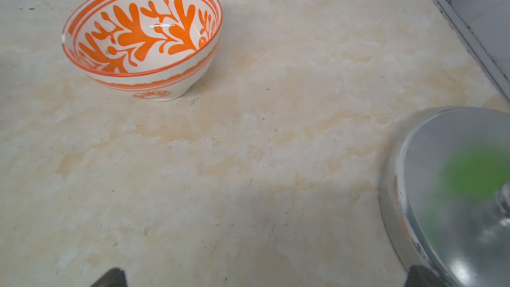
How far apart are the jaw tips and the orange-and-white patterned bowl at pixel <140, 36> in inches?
8.8
